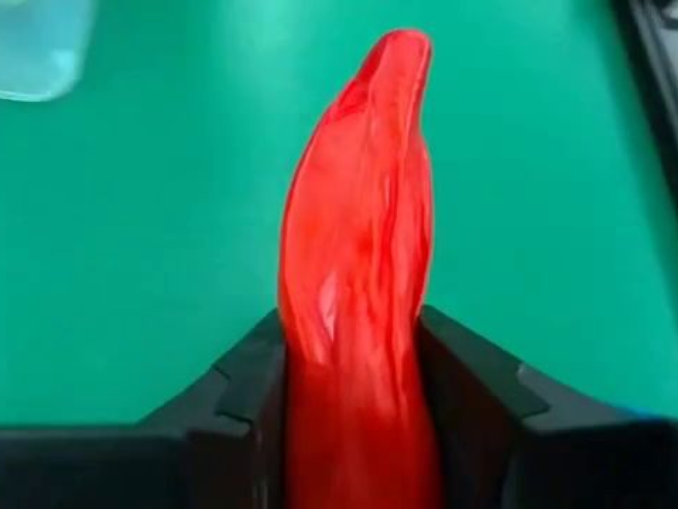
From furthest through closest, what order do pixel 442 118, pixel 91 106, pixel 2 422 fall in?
pixel 442 118
pixel 91 106
pixel 2 422

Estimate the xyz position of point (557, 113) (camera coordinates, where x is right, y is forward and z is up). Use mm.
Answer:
(152, 337, 99)

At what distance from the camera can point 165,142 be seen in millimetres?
252

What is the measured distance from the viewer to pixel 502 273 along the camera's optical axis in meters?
0.28

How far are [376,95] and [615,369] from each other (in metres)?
0.25

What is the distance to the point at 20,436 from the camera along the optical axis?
33 mm

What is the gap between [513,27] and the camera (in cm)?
35.6

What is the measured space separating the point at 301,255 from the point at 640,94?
37.7cm

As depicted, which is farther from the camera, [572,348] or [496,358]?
[572,348]

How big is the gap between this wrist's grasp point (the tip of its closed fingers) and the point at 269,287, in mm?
137

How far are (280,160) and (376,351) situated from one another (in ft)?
0.66

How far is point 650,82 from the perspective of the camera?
0.36 meters

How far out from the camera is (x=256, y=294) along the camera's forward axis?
238 millimetres

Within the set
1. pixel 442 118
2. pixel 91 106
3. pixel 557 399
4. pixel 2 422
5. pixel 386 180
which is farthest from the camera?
pixel 442 118

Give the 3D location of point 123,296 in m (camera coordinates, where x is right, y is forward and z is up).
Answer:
(-0.108, 0.219, -0.021)

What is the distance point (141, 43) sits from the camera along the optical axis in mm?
269

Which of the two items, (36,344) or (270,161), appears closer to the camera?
(36,344)

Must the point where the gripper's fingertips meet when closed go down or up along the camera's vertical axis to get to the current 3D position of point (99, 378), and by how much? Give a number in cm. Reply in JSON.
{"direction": "down", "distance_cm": 3.9}

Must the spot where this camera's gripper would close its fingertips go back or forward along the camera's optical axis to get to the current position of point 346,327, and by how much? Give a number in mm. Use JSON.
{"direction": "back", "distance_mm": 22}

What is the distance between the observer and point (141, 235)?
23.2cm

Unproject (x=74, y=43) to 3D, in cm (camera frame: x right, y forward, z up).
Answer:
(-15.3, 25.0, 12.2)

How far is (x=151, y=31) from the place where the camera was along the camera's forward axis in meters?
0.27

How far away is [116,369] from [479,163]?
0.804 ft

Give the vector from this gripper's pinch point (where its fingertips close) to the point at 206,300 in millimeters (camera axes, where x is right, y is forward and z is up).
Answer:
(-68, 120, -5)

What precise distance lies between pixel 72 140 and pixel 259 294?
133 mm

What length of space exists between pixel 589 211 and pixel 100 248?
0.30 meters

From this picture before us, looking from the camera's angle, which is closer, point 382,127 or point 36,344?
point 382,127
